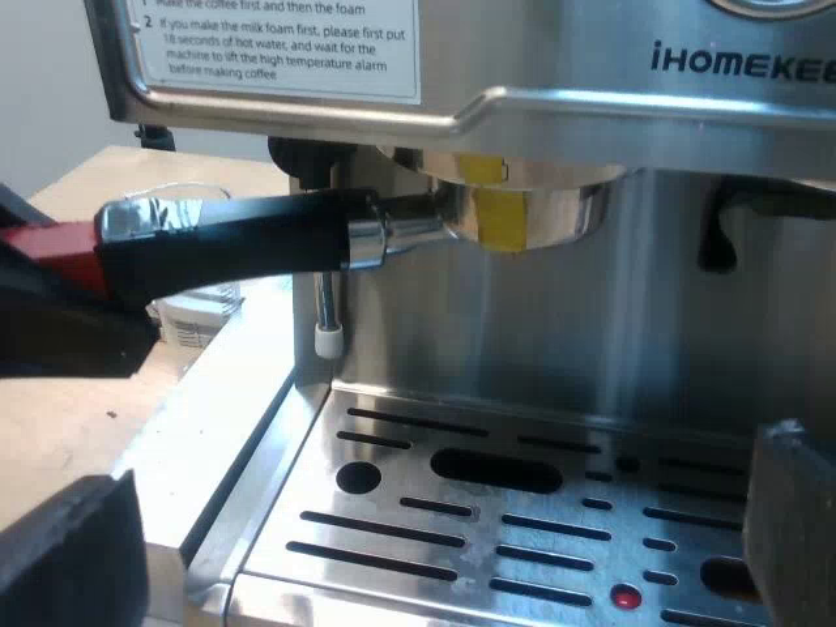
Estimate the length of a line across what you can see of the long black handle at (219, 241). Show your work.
Physical span ≈ 7.3 cm
Endpoints: (100, 258), (347, 223)
Span in pixels = √((347 - 100)² + (258 - 223)²) = 249 px
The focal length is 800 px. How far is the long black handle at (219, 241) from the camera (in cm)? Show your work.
Depth = focal length × physical span / span in pixels = 800 × 7.3 / 249 = 23.5 cm
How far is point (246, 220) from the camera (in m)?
0.242
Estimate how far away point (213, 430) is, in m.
0.367
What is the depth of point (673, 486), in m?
0.331
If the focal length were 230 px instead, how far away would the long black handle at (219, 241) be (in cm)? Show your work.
Depth = focal length × physical span / span in pixels = 230 × 7.3 / 249 = 6.7 cm
